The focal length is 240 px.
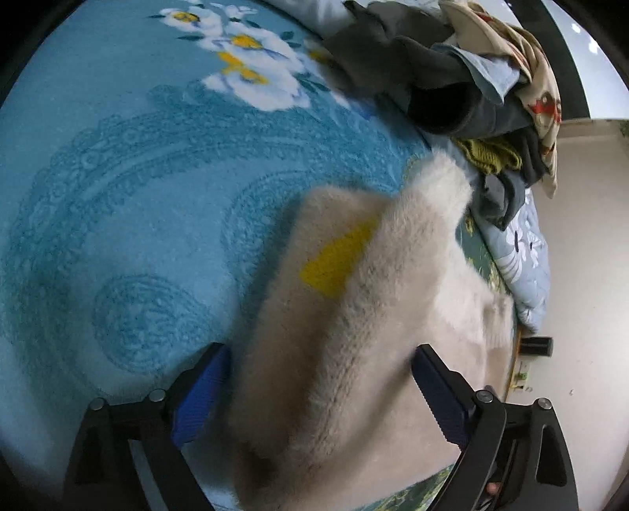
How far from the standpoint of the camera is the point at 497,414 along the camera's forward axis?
50mm

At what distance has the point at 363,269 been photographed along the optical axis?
0.082 m

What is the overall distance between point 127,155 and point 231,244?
0.066 metres

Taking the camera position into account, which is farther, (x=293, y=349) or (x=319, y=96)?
(x=319, y=96)

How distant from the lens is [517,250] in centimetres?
37.2

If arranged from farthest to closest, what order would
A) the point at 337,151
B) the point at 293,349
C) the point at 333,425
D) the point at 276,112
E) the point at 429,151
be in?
the point at 429,151 → the point at 337,151 → the point at 276,112 → the point at 293,349 → the point at 333,425

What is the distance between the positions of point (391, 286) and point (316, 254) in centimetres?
3.5

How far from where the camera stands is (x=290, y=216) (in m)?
0.120

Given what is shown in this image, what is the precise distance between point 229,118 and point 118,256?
3.37 inches

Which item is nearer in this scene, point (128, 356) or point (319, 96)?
point (128, 356)

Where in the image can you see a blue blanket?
(117, 196)

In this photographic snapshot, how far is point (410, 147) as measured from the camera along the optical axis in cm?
20.1

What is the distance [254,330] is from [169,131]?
0.338 ft

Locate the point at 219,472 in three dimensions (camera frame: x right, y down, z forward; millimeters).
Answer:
(-50, 99, 85)

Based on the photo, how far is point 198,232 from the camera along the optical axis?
0.303 ft

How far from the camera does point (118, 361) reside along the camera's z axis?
6.7 cm

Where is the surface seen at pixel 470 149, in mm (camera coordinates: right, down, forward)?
(173, -144, 206)

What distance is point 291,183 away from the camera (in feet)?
0.398
